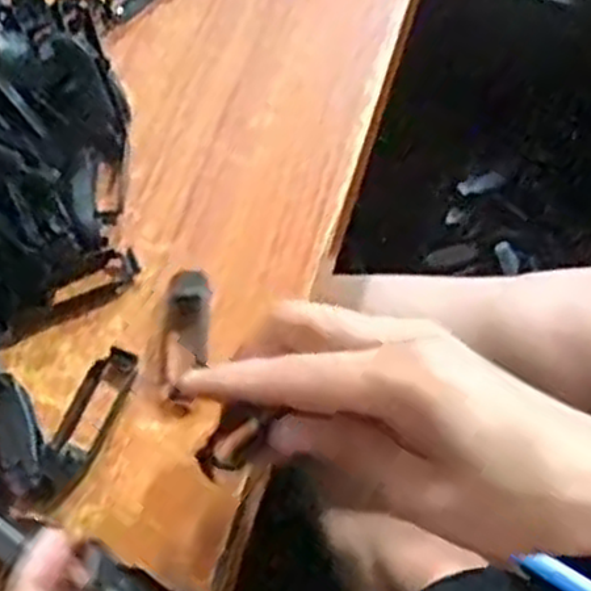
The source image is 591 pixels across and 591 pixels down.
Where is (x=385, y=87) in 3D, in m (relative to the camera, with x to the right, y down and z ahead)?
(0.041, -0.095, 0.424)

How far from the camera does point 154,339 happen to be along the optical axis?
1.219 ft

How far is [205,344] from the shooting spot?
0.372 meters

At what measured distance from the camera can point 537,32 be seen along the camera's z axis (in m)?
0.824

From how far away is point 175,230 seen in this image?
39.6 centimetres

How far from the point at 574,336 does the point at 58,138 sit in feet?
0.845

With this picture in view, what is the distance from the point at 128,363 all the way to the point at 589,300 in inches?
9.11

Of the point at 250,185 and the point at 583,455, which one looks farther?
the point at 250,185

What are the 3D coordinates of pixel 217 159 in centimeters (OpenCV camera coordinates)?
(-3.5, -6.1, 41.5)

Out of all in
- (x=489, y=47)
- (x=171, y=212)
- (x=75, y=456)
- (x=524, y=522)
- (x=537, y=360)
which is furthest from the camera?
(x=489, y=47)

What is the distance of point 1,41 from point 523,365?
29.1 centimetres

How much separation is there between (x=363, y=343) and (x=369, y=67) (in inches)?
7.09

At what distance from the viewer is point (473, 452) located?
0.894 feet

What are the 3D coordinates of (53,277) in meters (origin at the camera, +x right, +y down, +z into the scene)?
(-0.099, -0.007, 0.375)

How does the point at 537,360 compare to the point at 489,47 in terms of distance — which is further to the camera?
the point at 489,47

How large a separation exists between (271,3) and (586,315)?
0.214 m

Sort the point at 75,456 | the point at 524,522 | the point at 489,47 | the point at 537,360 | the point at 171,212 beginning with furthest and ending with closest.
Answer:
the point at 489,47
the point at 537,360
the point at 171,212
the point at 75,456
the point at 524,522

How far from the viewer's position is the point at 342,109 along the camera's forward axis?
1.385ft

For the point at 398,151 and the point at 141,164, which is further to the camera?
the point at 398,151

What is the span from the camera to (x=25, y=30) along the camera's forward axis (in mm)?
419

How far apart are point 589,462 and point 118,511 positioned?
0.534 feet

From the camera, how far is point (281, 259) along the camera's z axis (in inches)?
15.17

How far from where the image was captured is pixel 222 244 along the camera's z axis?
39.0 cm
